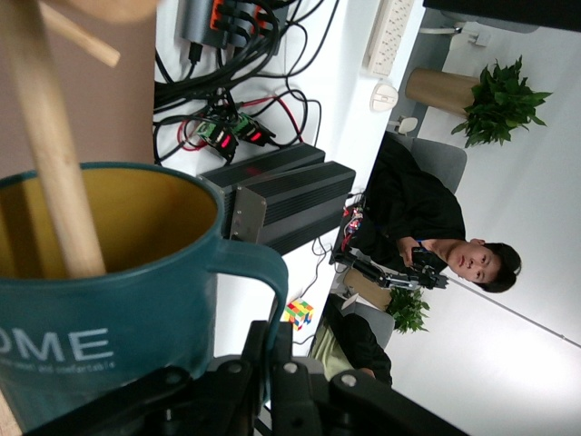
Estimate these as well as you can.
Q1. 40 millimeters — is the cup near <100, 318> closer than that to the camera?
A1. nope

